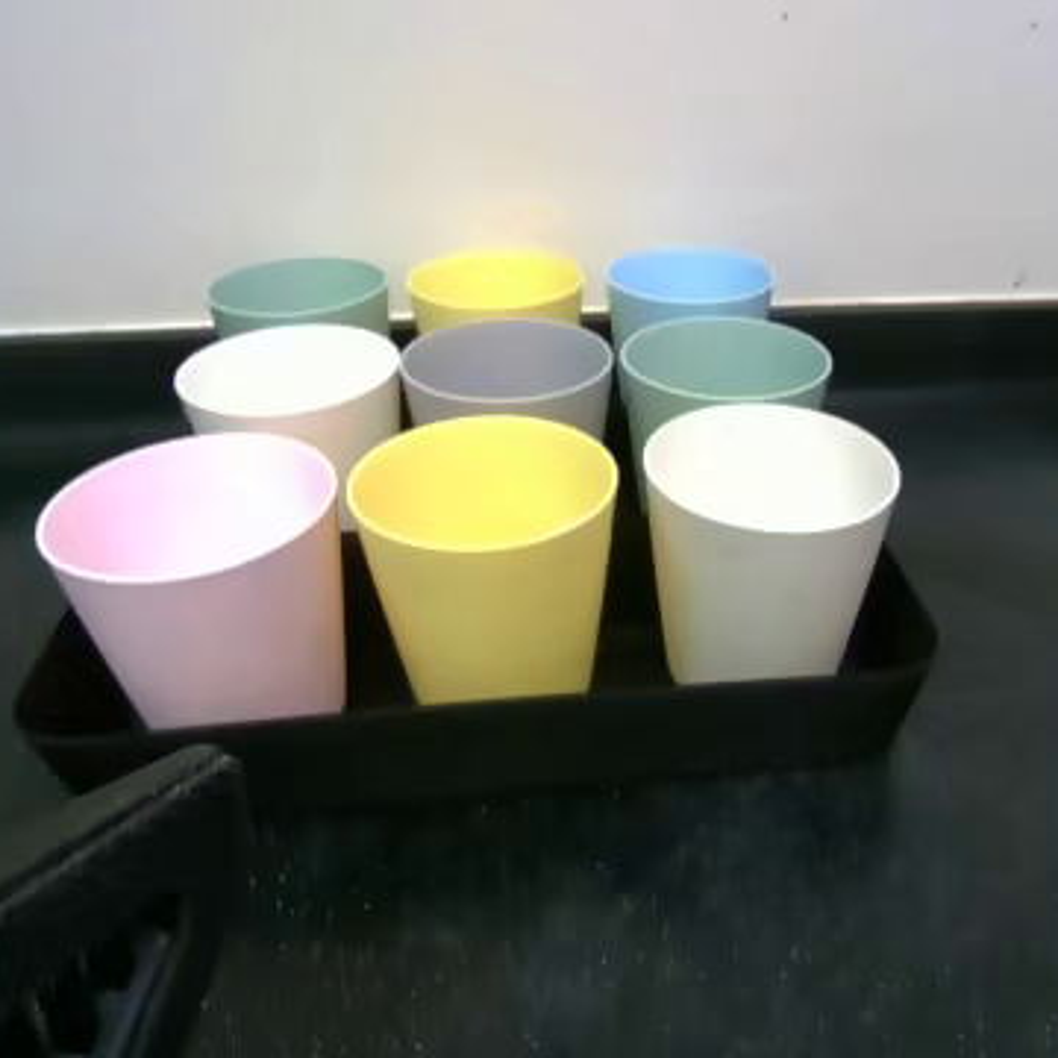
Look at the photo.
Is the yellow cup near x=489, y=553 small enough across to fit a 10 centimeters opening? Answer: yes
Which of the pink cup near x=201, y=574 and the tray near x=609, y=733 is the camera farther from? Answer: the tray
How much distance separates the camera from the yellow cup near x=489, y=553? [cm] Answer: about 25.5 centimeters
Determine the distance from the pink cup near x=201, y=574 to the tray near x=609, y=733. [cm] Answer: about 12.2 centimeters
